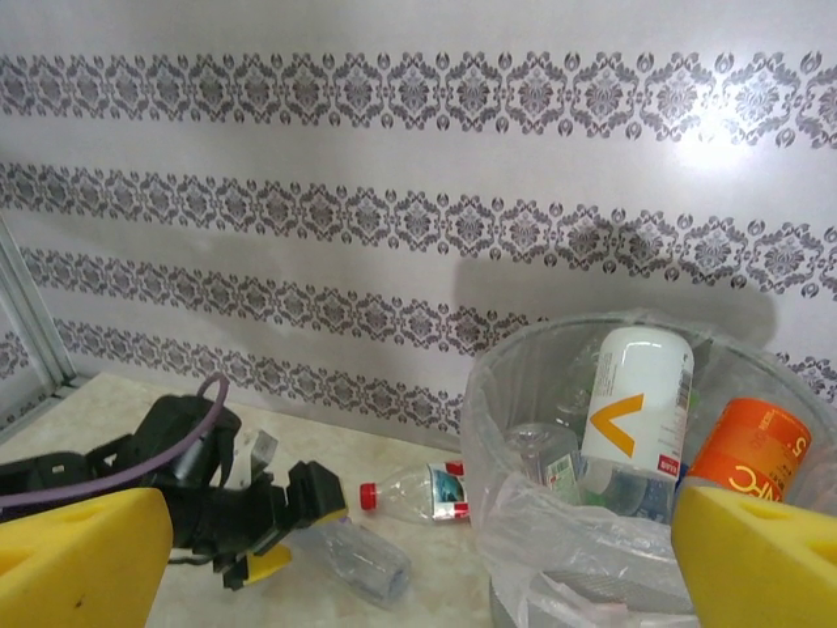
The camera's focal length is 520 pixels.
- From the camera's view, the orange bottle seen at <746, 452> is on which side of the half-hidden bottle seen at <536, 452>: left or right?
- Right.
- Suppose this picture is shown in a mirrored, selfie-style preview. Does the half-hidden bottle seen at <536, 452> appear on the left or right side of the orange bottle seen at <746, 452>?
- Right.
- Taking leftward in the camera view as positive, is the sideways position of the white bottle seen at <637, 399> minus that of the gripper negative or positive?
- Negative.
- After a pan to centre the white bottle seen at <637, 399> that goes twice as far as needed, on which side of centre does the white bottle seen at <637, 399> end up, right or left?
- Left.
